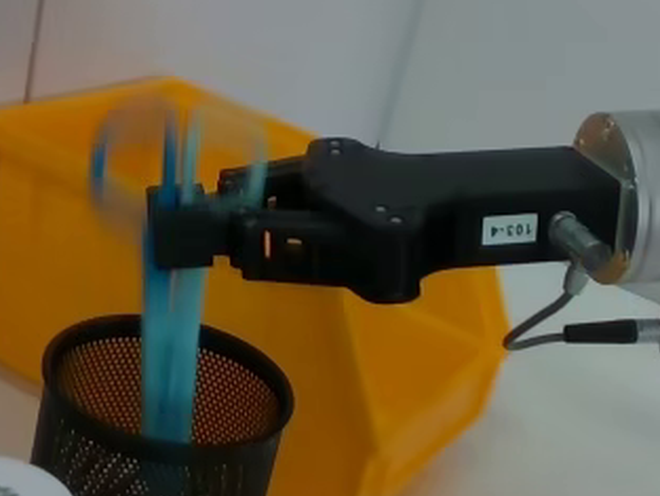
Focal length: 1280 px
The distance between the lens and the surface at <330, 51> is 828 mm.
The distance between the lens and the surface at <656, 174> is 377 mm.
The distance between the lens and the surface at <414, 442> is 531 mm.
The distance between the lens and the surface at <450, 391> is 553 mm.
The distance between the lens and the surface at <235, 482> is 399 mm.
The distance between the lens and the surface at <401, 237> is 367 mm.
